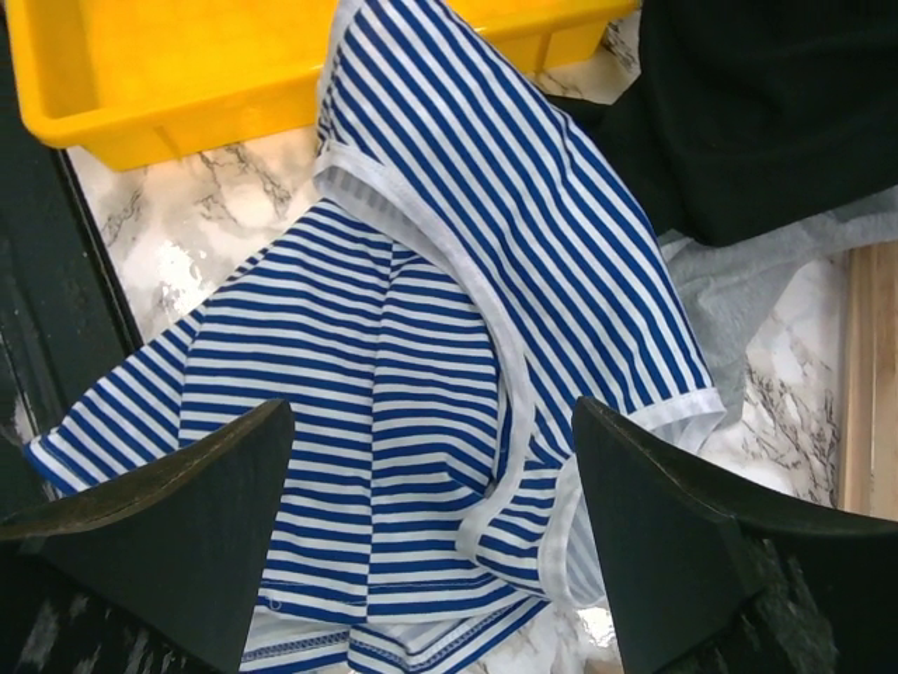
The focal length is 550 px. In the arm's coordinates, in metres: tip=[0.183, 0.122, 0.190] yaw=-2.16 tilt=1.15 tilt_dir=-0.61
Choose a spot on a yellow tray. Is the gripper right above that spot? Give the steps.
Yellow tray: pixel (142, 83)
Going straight down, the gripper lands at: (427, 452)
Error right in the picture ≈ -0.197 m
Error up in the picture ≈ 0.253 m
Picture right, in the arm's axes = (cos(yaw), sin(yaw)) = (cos(-2.16), sin(-2.16)) = (-0.556, -0.831)
Picture up, in the arm's axes = (-sin(yaw), cos(yaw)) = (0.831, -0.556)
Move = error right * picture right + error up * picture up = -0.197 * (-0.556, -0.831) + 0.253 * (0.831, -0.556) = (0.320, 0.023) m
Target = tip + move = (0.183, 0.122) + (0.320, 0.023) = (0.503, 0.145) m
Distance to move = sqrt(0.320^2 + 0.023^2) = 0.321 m
Lined up (within 0.02 m)? 0.321 >= 0.02, so no
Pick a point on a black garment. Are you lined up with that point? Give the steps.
Black garment: pixel (755, 122)
Going straight down, the gripper lands at: (427, 452)
Error right in the picture ≈ 0.154 m
Error up in the picture ≈ 0.146 m
Picture right, in the arm's axes = (cos(yaw), sin(yaw)) = (cos(-2.16), sin(-2.16)) = (-0.556, -0.831)
Picture up, in the arm's axes = (-sin(yaw), cos(yaw)) = (0.831, -0.556)
Move = error right * picture right + error up * picture up = 0.154 * (-0.556, -0.831) + 0.146 * (0.831, -0.556) = (0.036, -0.209) m
Target = tip + move = (0.183, 0.122) + (0.036, -0.209) = (0.219, -0.087) m
Distance to move = sqrt(0.036^2 + (-0.209)^2) = 0.212 m
Lined up (within 0.02 m)? 0.212 >= 0.02, so no
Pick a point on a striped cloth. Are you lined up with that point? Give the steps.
Striped cloth: pixel (472, 281)
Going straight down, the gripper lands at: (427, 452)
Error right in the picture ≈ 0.024 m
Error up in the picture ≈ 0.093 m
Picture right, in the arm's axes = (cos(yaw), sin(yaw)) = (cos(-2.16), sin(-2.16)) = (-0.556, -0.831)
Picture up, in the arm's axes = (-sin(yaw), cos(yaw)) = (0.831, -0.556)
Move = error right * picture right + error up * picture up = 0.024 * (-0.556, -0.831) + 0.093 * (0.831, -0.556) = (0.064, -0.072) m
Target = tip + move = (0.183, 0.122) + (0.064, -0.072) = (0.247, 0.050) m
Distance to move = sqrt(0.064^2 + (-0.072)^2) = 0.096 m
Lined up (within 0.02 m)? 0.096 >= 0.02, so no
